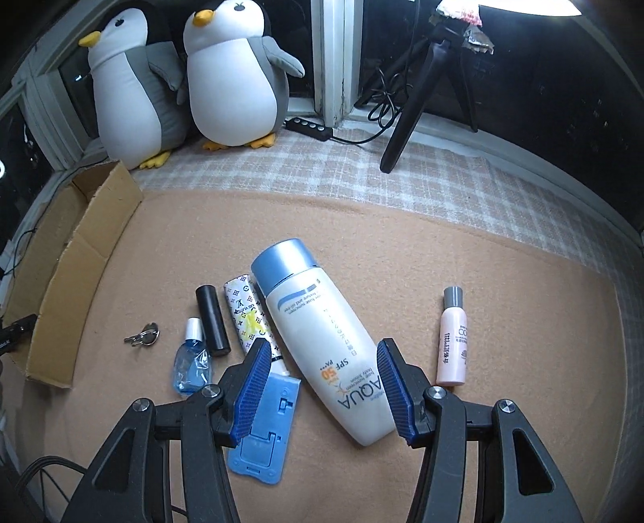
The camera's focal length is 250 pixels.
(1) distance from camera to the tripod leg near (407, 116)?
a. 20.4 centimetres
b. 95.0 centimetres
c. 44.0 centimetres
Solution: a
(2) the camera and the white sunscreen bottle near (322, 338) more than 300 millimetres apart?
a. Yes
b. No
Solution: b
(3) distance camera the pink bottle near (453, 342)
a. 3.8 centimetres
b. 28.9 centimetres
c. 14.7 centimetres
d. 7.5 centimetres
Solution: c
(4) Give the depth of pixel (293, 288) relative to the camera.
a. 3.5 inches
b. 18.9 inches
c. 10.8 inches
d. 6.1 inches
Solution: d
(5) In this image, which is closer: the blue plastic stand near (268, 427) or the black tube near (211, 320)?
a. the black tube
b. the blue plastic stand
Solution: b
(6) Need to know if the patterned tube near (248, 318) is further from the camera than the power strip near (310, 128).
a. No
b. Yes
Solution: a
